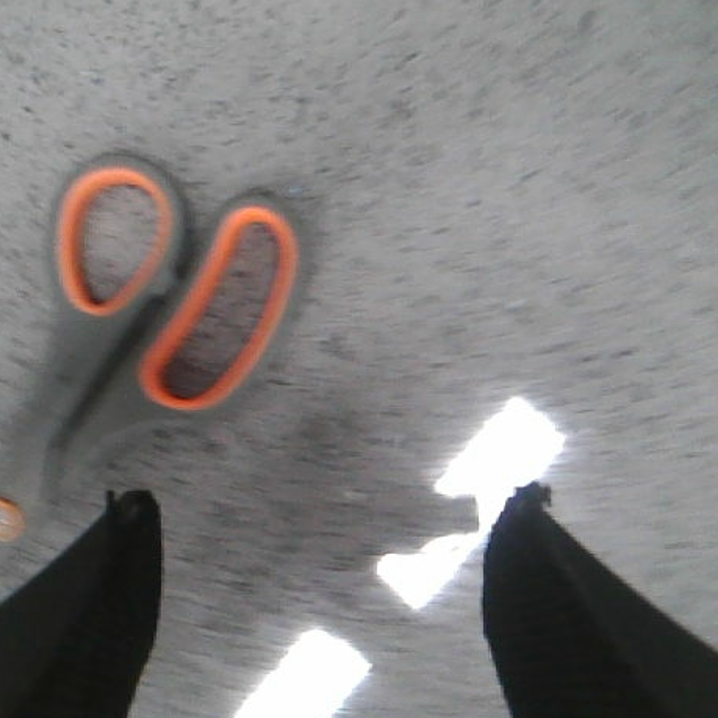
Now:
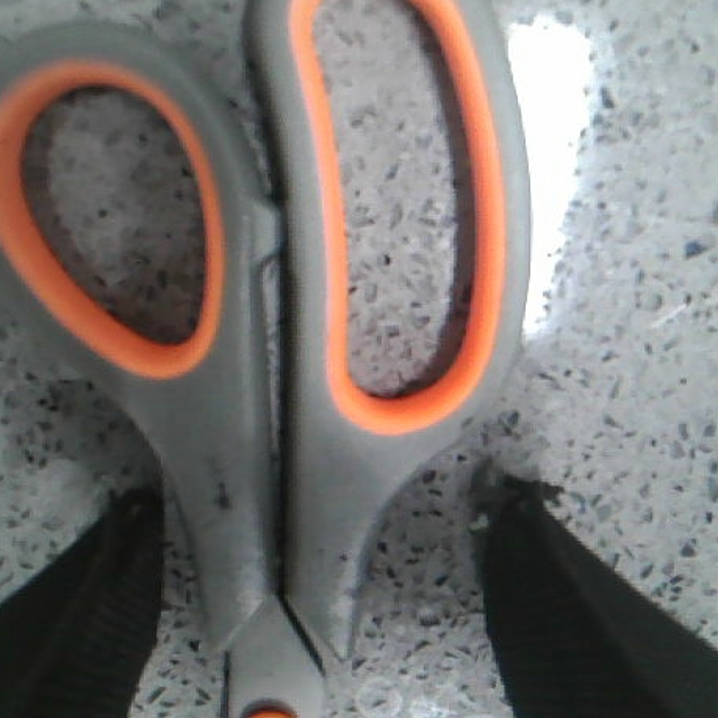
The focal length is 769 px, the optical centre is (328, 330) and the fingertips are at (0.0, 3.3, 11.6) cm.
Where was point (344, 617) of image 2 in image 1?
[74, 472]
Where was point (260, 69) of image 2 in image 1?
[208, 227]
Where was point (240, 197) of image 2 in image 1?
[164, 264]
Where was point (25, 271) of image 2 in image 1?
[60, 234]
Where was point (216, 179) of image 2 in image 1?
[160, 250]
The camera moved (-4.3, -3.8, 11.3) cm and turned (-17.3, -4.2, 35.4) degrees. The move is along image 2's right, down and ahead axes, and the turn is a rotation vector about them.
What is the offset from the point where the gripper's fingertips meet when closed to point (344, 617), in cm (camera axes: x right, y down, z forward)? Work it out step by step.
In image 1: (74, 472)
Lens distortion: small
Corrected for the turn = (74, 472) rotated by (17.3, 4.2, -35.4) degrees = (194, 350)
Shift in y = 350 - 617 = -267 px
Pixels from centre = 350 - 330 = 20 px
Depth = (focal length * move down - pixels from centre * move ahead) / shift = (769 * (-3.8) - 20 * 11.3) / (-267) = (-2922.2 - 226) / (-267) = -3148.2 / (-267) = 11.8 cm
Right of the camera = (x - centre x) * depth / focal length = (344 - 328) * 11.8 / 769 = 0.2 cm
Down from the camera = (y - centre y) * depth / focal length = (617 - 330) * 11.8 / 769 = 4.4 cm
Offset = (right, down, depth) - fingertips = (0.2, 4.4, 11.8) - (0.0, 3.3, 11.6) = (0.2, 1.1, 0.2) cm
If I closed now, would that point be between the fingertips? maybe
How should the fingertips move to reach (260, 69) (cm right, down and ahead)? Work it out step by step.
In image 1: (208, 227)
Lens distortion: small
Corrected for the turn = (208, 227) rotated by (17.3, 4.2, -35.4) degrees = (143, 72)
Shift in x = 143 - 260 = -117 px
Pixels from centre = 143 - 328 = -185 px
Depth = (focal length * move right - pixels from centre * move ahead) / shift = (769 * (-4.3) - (-185) * 11.3) / (-117) = (-3306.7 - (-2090.5)) / (-117) = -1216.2 / (-117) = 10.4 cm
Right of the camera = (x - centre x) * depth / focal length = (260 - 328) * 10.4 / 769 = -0.9 cm
Down from the camera = (y - centre y) * depth / focal length = (69 - 330) * 10.4 / 769 = -3.5 cm
Offset = (right, down, depth) - fingertips = (-0.9, -3.5, 10.4) - (0.0, 3.3, 11.6) = (-0.9, -6.8, -1.2) cm
If I closed now, would that point be between the fingertips? no
